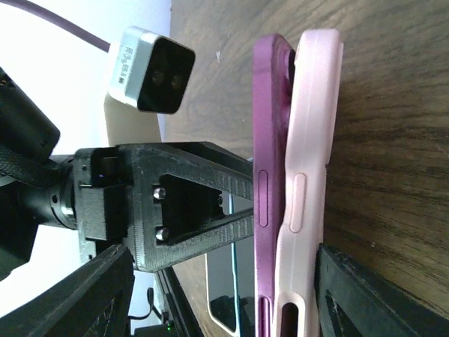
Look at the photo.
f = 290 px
The end effector points straight at the pale pink phone case at pixel 321,47 after shifting three centimetres right and six centimetres up.
Lining the jaws up with the purple phone requires a translation of two centimetres right and six centimetres up.
The approach-axis offset between the TCP and the pale pink phone case at pixel 321,47 is two centimetres.
